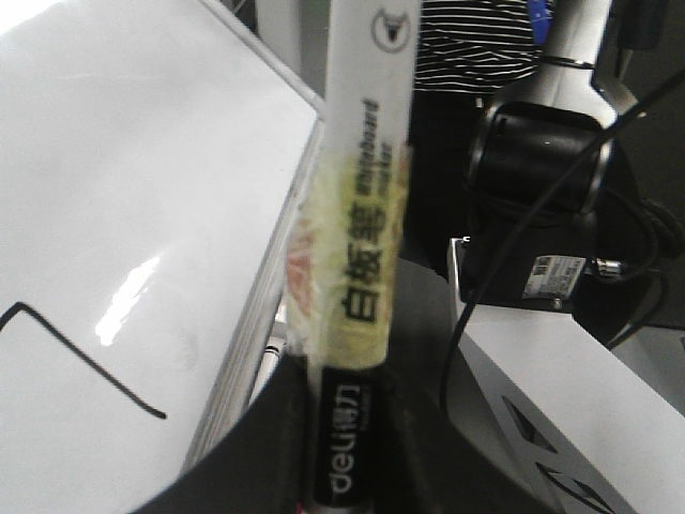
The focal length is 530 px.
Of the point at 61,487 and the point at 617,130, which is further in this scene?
the point at 617,130

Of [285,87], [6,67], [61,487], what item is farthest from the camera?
[285,87]

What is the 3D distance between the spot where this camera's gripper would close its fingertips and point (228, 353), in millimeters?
169

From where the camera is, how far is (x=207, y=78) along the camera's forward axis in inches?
15.08

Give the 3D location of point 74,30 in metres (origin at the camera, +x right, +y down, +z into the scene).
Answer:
(-0.156, -0.119, 0.308)

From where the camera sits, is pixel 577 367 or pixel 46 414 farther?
pixel 577 367

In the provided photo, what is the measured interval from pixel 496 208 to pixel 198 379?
0.812 feet

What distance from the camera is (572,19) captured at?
36.1 centimetres

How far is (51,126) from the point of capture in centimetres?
26.4

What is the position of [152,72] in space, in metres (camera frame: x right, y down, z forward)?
(-0.122, -0.105, 0.341)

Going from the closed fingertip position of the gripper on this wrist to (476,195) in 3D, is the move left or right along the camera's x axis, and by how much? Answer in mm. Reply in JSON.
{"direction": "right", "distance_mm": 99}

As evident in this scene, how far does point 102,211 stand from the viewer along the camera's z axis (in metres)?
0.26

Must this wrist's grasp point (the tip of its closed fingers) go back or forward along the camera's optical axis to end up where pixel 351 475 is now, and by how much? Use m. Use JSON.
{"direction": "back", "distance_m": 0.026}

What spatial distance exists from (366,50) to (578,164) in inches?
11.81

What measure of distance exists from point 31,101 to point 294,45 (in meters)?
0.26

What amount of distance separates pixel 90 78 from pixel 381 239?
0.908ft

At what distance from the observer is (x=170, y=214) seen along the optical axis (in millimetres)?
292

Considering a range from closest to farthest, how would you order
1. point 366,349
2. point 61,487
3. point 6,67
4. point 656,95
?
point 366,349 → point 61,487 → point 6,67 → point 656,95

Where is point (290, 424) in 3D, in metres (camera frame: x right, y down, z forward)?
(-0.008, 0.029, 0.081)

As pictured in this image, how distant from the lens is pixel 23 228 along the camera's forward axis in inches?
8.91

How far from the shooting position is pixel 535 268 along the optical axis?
1.375 feet

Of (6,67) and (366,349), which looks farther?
(6,67)

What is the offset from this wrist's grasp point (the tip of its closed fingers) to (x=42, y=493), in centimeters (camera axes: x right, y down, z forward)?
(-10.1, 5.4, 6.3)

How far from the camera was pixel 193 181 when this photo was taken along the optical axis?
319mm

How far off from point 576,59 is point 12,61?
1.118 feet

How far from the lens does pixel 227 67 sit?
1.345 feet

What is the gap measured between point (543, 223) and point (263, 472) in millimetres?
362
